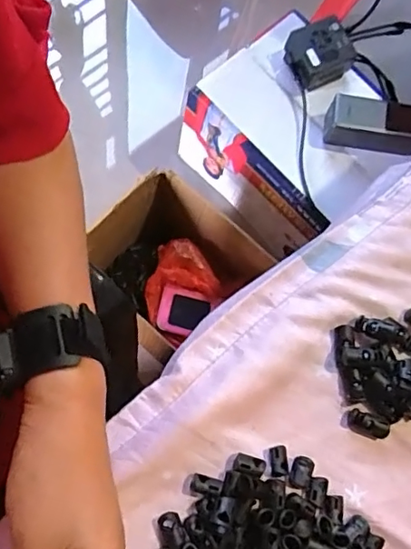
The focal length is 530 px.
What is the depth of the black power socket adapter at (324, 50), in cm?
76.2
